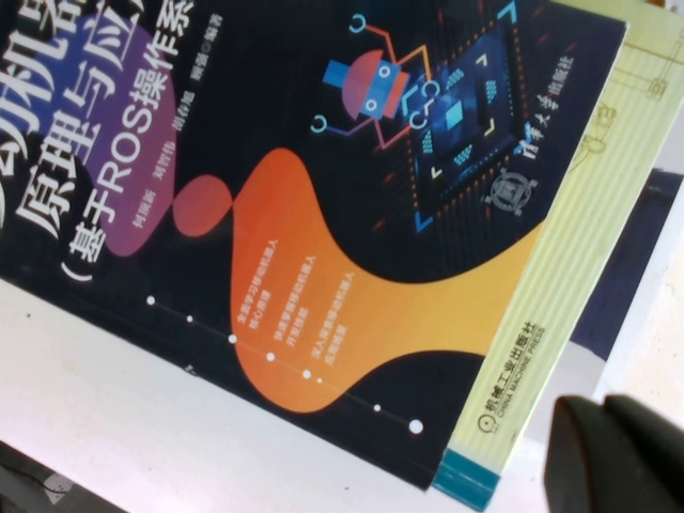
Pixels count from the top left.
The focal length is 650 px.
Find the robot-graphic book. Give the pixel, then the depth in inches. If something is missing from the image, reply "NOT_FOUND".
=> (321, 214), 9.5 inches
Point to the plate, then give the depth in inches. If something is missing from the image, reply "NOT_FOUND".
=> NOT_FOUND
